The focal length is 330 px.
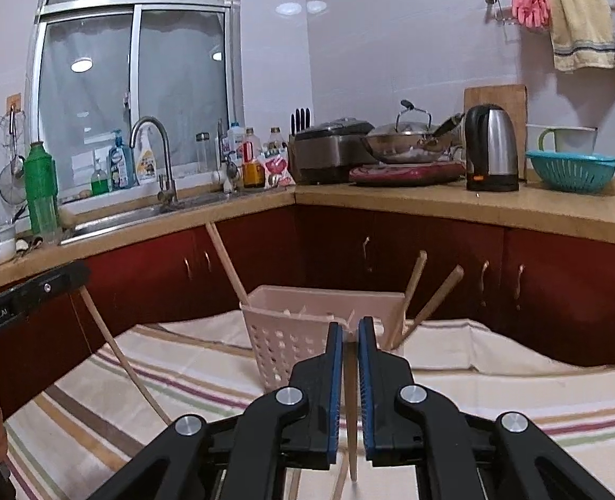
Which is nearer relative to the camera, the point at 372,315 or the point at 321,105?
the point at 372,315

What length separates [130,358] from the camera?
52.9cm

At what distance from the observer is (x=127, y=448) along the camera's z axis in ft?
1.049

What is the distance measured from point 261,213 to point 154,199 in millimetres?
610

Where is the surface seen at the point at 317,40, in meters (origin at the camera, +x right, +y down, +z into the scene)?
(0.021, -1.204, 1.601)

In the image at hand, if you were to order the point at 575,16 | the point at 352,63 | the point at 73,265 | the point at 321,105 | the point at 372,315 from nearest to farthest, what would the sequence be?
the point at 73,265
the point at 372,315
the point at 575,16
the point at 352,63
the point at 321,105

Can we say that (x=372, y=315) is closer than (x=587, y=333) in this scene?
Yes

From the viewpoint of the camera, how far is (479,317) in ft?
2.137

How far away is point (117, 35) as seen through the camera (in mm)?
1152

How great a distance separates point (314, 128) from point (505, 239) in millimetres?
826

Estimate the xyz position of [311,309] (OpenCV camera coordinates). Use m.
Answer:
(0.005, 0.072, 0.397)

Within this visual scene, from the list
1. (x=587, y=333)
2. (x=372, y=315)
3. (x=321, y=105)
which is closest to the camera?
(x=372, y=315)

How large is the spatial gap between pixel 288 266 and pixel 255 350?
75.2cm

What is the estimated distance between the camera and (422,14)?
1062 mm

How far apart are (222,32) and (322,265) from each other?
4.758 feet

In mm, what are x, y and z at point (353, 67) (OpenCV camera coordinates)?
(208, -919, 1453)

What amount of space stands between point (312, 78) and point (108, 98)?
113.4 cm

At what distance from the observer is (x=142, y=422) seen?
1.216 feet

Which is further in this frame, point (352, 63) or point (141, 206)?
point (352, 63)

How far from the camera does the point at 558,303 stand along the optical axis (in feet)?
1.622

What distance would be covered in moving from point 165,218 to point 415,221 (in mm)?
663

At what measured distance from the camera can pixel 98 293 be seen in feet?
2.470

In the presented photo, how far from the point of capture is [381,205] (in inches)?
31.53
